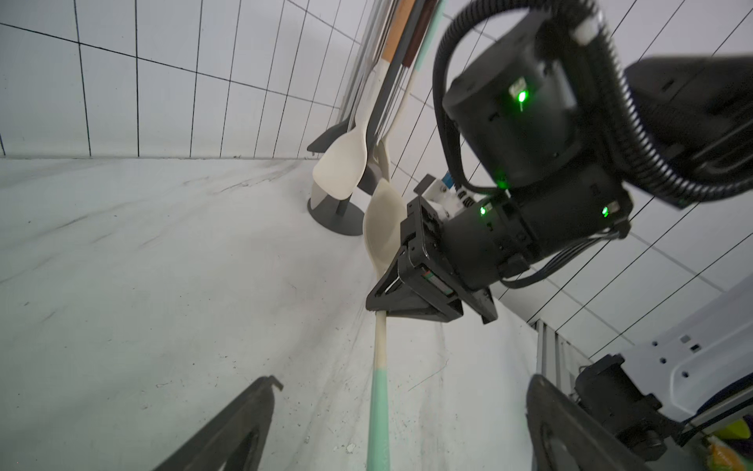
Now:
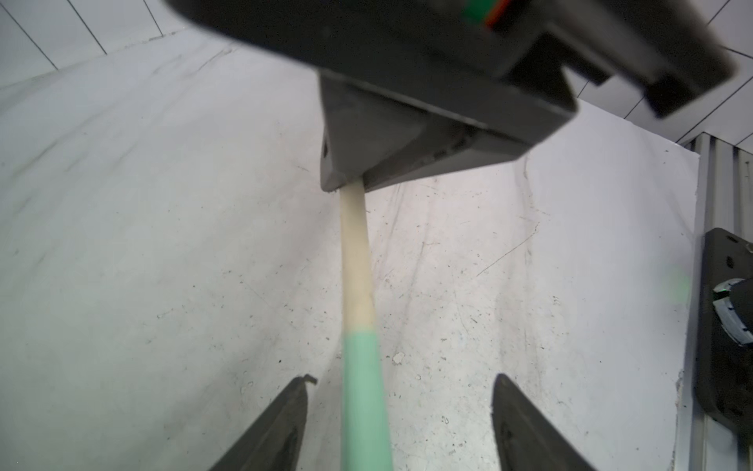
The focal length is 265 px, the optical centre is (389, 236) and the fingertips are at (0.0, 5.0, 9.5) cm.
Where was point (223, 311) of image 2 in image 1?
[217, 389]
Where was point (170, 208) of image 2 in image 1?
[182, 293]
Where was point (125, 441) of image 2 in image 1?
out of view
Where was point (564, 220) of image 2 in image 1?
[463, 361]
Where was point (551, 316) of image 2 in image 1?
[454, 429]
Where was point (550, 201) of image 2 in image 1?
[455, 345]
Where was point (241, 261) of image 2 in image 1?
[236, 350]
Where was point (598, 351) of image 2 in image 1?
[483, 458]
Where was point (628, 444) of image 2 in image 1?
out of view
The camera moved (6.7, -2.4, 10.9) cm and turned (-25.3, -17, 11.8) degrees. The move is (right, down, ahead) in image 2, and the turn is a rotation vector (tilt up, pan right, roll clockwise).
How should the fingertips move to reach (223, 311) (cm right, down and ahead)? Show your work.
Same point in image 1: (217, 389)
Lens distortion: small
Corrected for the turn = (217, 389) rotated by (25.3, 17, -11.8) degrees = (344, 266)
Disparity in x = 344 - 223 = 121 px
Pixels from centre = 344 - 389 = -45 px
Depth = (focal length × move right - pixels from centre × move ahead) / disparity = (265 × 6.7 - (-45) × 10.9) / 121 = (1775.5 - (-490.5)) / 121 = 2266 / 121 = 18.7 cm
Right of the camera ≈ -11.7 cm
Down from the camera ≈ 5.0 cm
From the fingertips = (right, down, depth) - fingertips = (-11.7, 5.0, 18.7) - (0.0, 5.0, 9.5) = (-11.7, 0.0, 9.2) cm
Between the fingers? no
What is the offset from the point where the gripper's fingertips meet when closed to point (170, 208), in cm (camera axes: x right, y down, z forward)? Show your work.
Same point in image 1: (182, 293)
Lens distortion: small
Corrected for the turn = (182, 293) rotated by (25.3, 17, -11.8) degrees = (292, 202)
Disparity in x = 292 - 170 = 122 px
Pixels from centre = 292 - 389 = -97 px
Depth = (focal length × move right - pixels from centre × move ahead) / disparity = (265 × 6.7 - (-97) × 10.9) / 122 = (1775.5 - (-1057.3)) / 122 = 2832.8 / 122 = 23.2 cm
Right of the camera ≈ -19.3 cm
Down from the camera ≈ -2.3 cm
From the fingertips = (right, down, depth) - fingertips = (-19.3, -2.3, 23.2) - (0.0, 5.0, 9.5) = (-19.3, -7.3, 13.7) cm
Between the fingers? no
